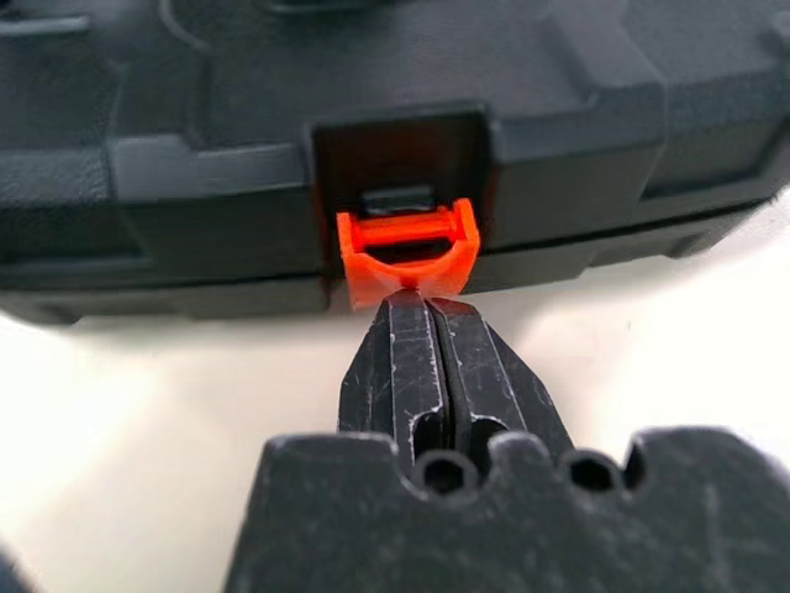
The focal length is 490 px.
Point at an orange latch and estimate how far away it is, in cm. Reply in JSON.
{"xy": [440, 277], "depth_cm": 9.7}
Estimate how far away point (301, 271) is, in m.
0.108
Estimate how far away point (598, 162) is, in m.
0.094
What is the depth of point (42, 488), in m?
0.107
